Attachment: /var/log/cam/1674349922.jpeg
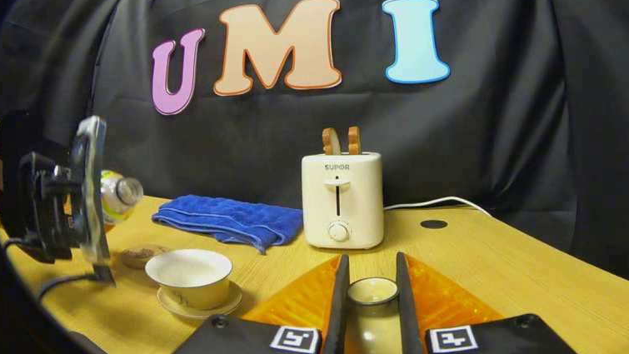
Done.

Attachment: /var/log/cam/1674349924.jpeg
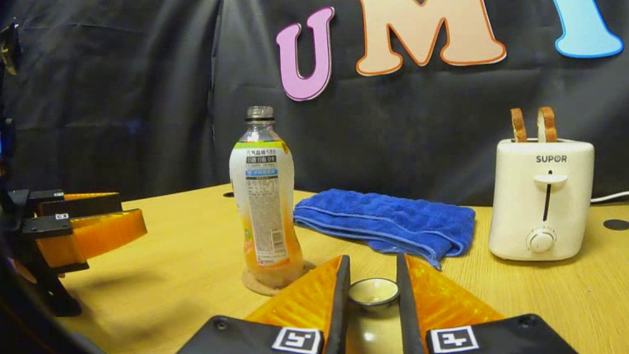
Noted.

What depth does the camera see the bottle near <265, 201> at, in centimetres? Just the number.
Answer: 26.6
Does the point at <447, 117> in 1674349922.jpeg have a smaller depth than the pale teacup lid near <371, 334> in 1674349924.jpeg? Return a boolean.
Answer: False
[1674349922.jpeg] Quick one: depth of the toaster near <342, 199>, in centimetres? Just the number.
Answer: 41.6
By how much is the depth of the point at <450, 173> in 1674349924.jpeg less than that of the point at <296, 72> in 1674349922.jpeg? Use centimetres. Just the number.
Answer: 10.3
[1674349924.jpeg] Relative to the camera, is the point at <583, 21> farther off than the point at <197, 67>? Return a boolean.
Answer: False
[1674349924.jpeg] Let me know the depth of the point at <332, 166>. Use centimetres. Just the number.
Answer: 81.0
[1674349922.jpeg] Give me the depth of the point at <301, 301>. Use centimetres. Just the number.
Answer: 10.3
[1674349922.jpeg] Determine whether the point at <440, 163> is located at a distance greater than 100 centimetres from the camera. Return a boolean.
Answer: False
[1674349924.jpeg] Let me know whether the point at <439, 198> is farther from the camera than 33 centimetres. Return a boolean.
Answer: True
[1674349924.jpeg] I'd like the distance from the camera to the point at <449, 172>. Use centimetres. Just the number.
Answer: 59.1
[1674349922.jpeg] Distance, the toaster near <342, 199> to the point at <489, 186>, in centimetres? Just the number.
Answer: 47.1
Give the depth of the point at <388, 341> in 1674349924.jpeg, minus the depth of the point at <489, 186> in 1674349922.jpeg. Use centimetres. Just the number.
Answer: -53.1
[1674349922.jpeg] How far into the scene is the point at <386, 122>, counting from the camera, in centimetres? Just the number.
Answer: 67.4
